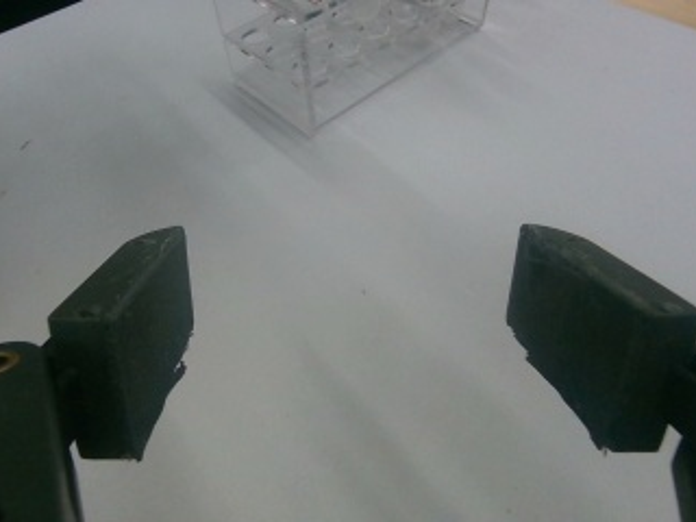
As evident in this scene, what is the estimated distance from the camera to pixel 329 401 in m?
0.185

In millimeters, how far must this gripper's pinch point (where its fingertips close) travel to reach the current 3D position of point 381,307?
96

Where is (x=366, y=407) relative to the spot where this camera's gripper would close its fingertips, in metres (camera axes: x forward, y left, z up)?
(0.070, -0.006, -0.048)

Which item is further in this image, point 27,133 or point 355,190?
point 27,133

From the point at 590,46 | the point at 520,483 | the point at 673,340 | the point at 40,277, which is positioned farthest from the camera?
the point at 590,46

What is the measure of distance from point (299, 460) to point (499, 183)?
164mm

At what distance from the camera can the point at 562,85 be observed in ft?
0.947

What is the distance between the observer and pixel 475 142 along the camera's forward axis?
26.4cm

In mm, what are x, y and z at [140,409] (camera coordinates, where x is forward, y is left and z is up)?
(75, 34, -25)

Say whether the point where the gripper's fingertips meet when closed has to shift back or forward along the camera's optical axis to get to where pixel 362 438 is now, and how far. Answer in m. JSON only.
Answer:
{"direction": "forward", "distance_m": 0.064}

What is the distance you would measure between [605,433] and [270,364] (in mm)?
136

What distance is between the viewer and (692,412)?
2.89 inches

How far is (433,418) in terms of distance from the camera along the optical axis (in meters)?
0.180

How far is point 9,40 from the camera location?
1.149 ft

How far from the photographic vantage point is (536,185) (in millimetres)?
244

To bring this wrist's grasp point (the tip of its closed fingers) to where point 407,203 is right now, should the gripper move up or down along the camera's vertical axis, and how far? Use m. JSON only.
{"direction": "up", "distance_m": 0.038}

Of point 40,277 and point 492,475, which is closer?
point 492,475

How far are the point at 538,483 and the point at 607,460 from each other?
1.04 inches

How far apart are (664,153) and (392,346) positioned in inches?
7.09

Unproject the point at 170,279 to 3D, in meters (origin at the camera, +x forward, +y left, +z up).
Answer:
(0.089, 0.034, -0.004)

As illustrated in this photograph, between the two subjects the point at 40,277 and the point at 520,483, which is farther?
the point at 40,277

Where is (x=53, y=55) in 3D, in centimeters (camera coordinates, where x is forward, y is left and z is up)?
(33.4, 21.9, 15.3)

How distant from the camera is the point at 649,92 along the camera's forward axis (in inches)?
11.09

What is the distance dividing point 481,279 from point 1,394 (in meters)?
0.187

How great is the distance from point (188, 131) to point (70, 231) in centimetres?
9.0

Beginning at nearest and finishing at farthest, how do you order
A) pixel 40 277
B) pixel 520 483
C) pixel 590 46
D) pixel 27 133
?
pixel 520 483 → pixel 40 277 → pixel 27 133 → pixel 590 46

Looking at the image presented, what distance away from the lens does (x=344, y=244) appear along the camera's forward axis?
0.746ft
